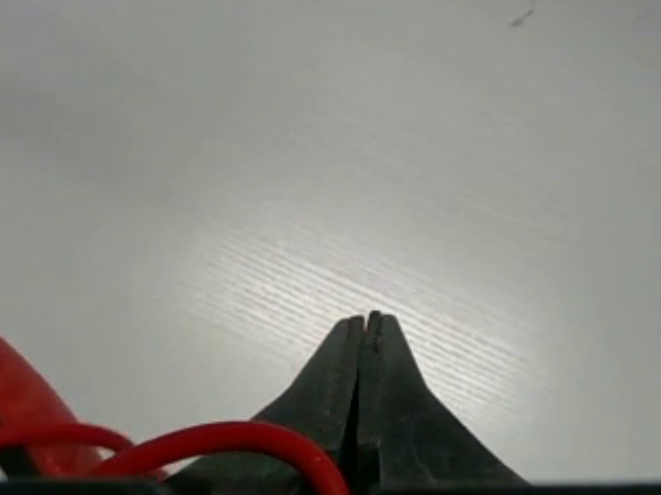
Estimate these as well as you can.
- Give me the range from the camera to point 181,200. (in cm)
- roughly 38.0 cm
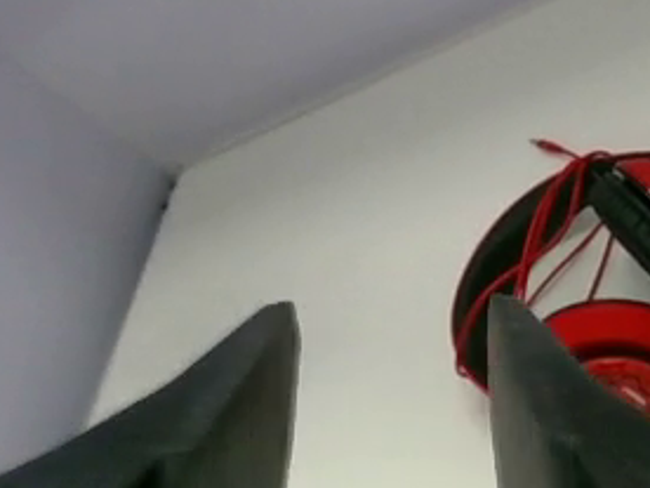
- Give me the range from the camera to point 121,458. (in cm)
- roughly 8.9 cm
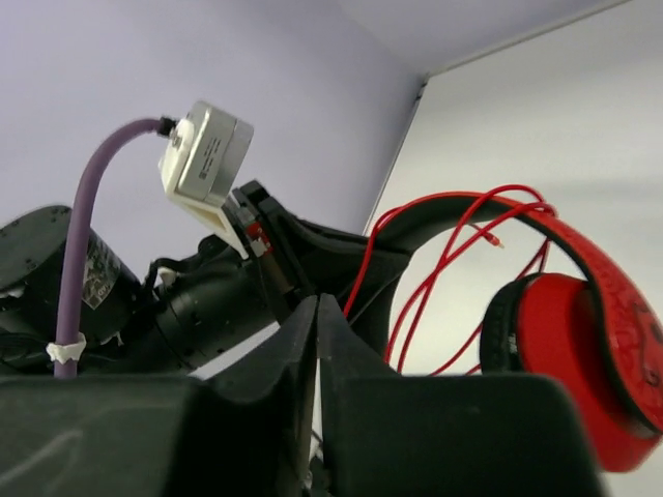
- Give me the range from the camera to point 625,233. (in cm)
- roughly 39.4 cm
